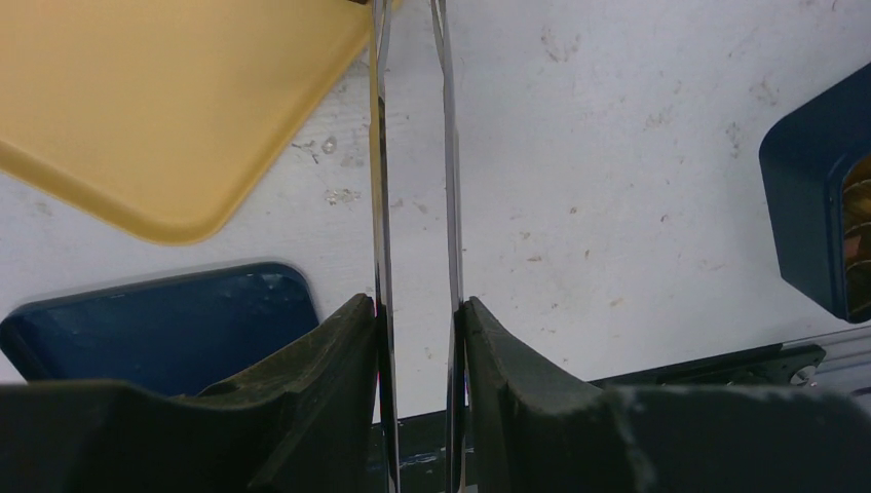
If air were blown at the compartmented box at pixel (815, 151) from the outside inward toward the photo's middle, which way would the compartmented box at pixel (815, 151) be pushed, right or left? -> left
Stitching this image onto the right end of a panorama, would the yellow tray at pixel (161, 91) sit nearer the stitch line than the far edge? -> yes
